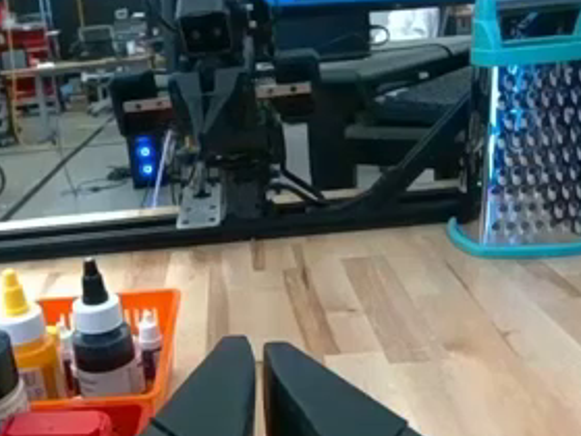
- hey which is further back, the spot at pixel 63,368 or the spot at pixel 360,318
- the spot at pixel 360,318
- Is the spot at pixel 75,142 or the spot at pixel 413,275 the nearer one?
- the spot at pixel 413,275
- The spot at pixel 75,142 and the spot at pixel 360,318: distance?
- 415.9 cm
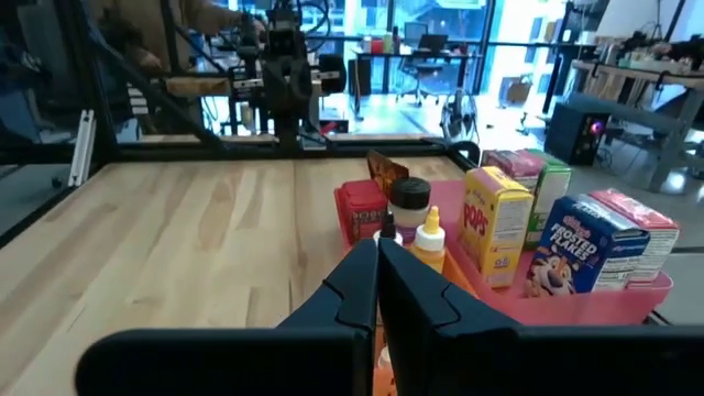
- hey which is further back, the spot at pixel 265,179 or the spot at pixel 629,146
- the spot at pixel 629,146
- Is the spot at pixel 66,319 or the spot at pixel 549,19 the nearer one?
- the spot at pixel 66,319
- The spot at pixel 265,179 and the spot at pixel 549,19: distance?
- 436.2 cm
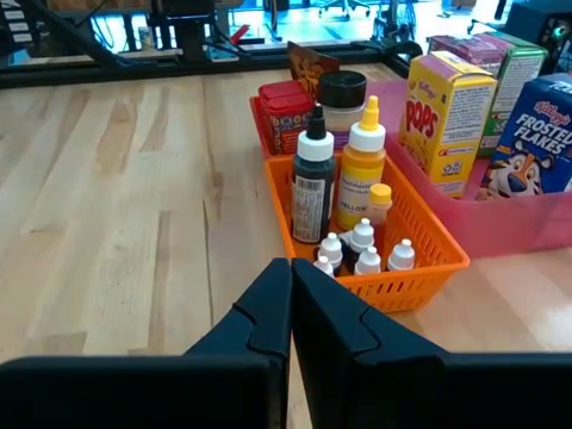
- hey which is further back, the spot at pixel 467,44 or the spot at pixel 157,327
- the spot at pixel 467,44
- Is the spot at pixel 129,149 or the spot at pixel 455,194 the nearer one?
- the spot at pixel 455,194
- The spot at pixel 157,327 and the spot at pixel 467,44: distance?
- 39.1 cm
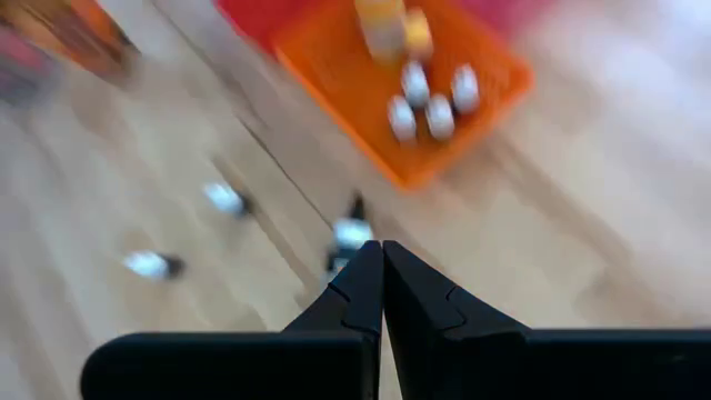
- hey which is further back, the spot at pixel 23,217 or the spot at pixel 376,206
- the spot at pixel 23,217
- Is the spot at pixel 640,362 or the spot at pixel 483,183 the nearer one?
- the spot at pixel 640,362
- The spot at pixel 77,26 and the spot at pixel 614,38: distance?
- 45.8 cm
